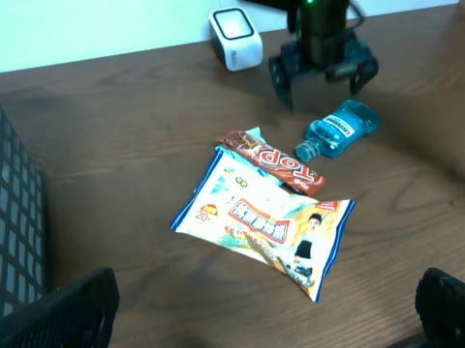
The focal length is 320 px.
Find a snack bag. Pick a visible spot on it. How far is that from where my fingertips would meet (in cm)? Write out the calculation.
Where the fingertips would meet: at (261, 285), depth ≈ 9.5 cm
Snack bag: at (274, 225), depth ≈ 42.1 cm
Forward = object depth - fingertip depth = 42.1 - 9.5 = 32.6 cm
Right of the fingertips ≈ 1.4 cm
Down from the fingertips ≈ 3.5 cm
Straight-line distance = sqrt(forward^2 + right^2 + down^2) = sqrt(32.6^2 + 1.4^2 + 3.5^2) = 32.8 cm
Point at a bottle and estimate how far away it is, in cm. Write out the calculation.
Pixel: (334, 131)
Edge pixels: (325, 118), (346, 148)
Span in the image = sqrt((346 - 325)^2 + (148 - 118)^2) = 37 px
Actual span ≈ 6.4 cm
Distance = focal length * actual span / span in the image = 320 * 6.4 / 37 = 55.4 cm
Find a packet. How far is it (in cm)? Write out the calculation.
Pixel: (265, 156)
Edge pixels: (229, 134), (319, 189)
Span in the image = sqrt((319 - 229)^2 + (189 - 134)^2) = 105 px
Actual span ≈ 16.7 cm
Distance = focal length * actual span / span in the image = 320 * 16.7 / 105 = 50.9 cm
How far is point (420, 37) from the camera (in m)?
0.844
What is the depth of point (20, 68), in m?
0.653
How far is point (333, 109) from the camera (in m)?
0.627
